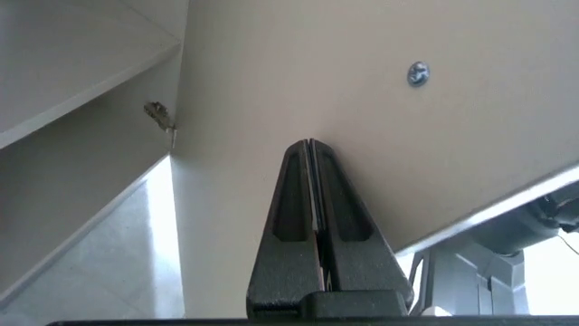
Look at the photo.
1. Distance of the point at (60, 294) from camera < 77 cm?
Yes.
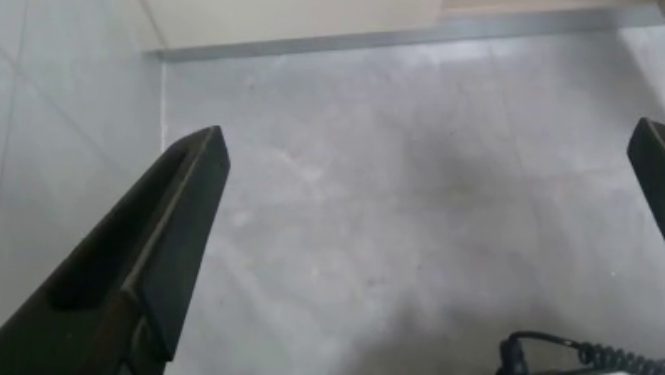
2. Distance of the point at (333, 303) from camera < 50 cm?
No.
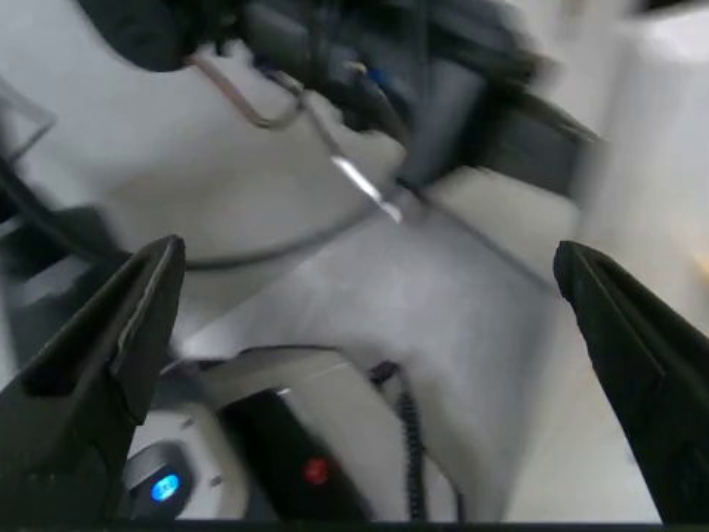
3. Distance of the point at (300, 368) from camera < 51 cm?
No.
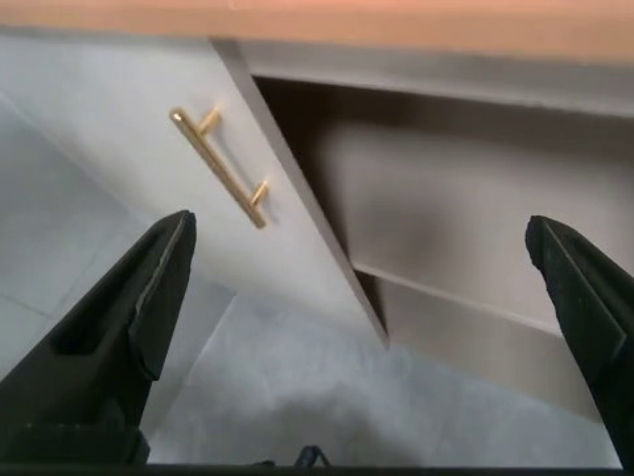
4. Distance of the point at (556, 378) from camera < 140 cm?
Yes.
